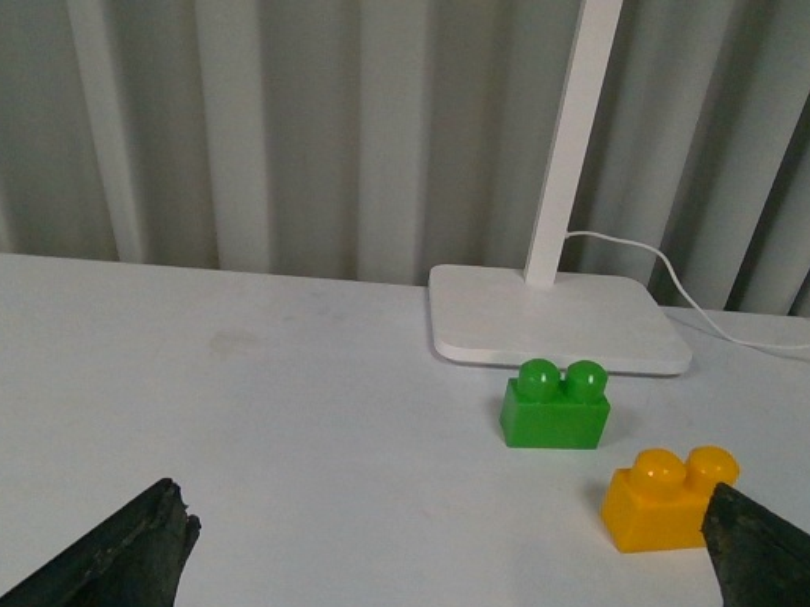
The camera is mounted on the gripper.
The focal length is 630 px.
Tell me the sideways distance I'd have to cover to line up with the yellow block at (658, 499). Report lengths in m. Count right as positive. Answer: +0.140
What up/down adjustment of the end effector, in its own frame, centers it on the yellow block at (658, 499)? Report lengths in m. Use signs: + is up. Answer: -0.155
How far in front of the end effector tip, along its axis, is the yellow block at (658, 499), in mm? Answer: 183
